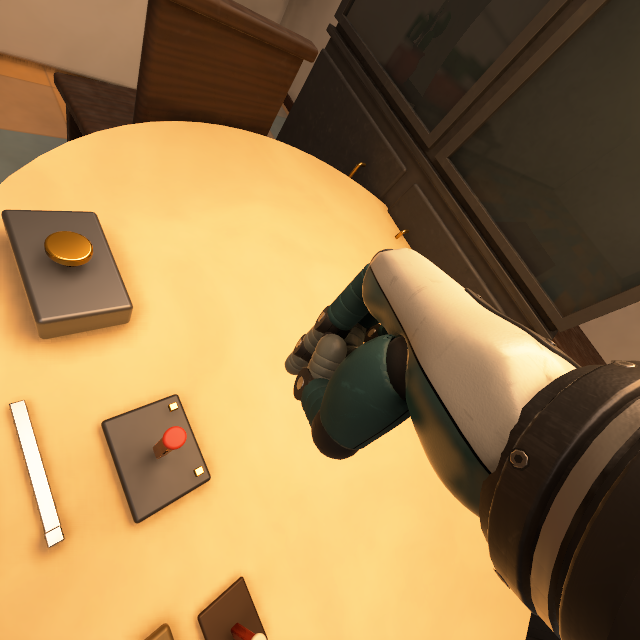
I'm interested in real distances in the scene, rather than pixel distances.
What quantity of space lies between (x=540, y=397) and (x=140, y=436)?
1.719 feet

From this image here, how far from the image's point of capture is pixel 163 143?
0.780 m

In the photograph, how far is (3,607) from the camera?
0.329 meters

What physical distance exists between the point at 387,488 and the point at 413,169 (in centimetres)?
115.7

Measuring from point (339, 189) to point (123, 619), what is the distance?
1.235 m

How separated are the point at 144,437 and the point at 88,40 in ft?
7.136

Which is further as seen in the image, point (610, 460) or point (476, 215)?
point (476, 215)

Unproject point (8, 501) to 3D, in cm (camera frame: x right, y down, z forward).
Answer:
(-37.2, 21.7, 36.5)

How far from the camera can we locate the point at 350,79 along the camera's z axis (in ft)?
4.428

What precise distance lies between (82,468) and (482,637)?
828mm

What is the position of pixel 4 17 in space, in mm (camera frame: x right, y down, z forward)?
(-1422, -1364, 1379)

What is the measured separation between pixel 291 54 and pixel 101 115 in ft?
2.334

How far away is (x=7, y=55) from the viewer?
1495mm

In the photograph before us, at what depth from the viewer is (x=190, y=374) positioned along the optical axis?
21.69 inches

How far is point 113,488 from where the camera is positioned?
1.386ft

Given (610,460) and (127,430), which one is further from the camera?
(127,430)

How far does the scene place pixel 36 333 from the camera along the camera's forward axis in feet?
1.492

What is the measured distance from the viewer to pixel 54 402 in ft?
1.411

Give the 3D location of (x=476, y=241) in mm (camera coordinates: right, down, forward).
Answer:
(572, -287, 1117)

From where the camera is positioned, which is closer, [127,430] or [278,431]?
[127,430]

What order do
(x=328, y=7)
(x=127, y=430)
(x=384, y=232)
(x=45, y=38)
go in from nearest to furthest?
(x=127, y=430), (x=384, y=232), (x=45, y=38), (x=328, y=7)

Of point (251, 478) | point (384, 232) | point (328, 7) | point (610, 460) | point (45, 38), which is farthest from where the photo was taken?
point (328, 7)

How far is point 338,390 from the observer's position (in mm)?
108
